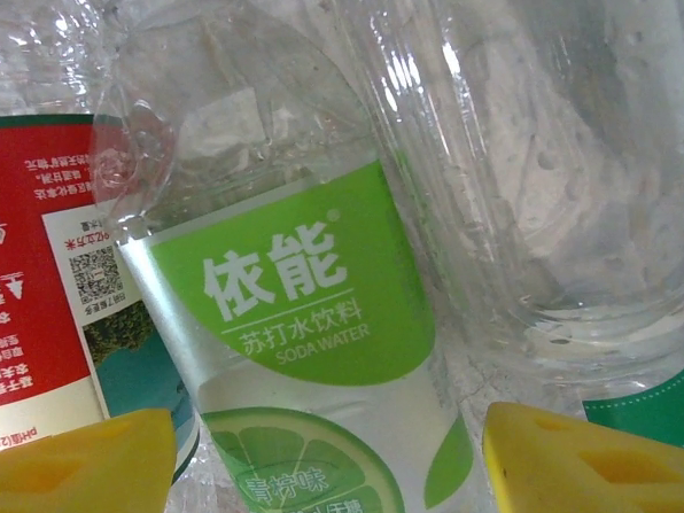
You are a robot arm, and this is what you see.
> Does the red-labelled bottle at (13, 269) lie more than 0.11 meters away from the gripper's fingertips in a direct line? True or false?
False.
> To reach the green-labelled bottle at (300, 315), which way would the red-labelled bottle at (13, 269) need to slide across the image, right or left?
Right.
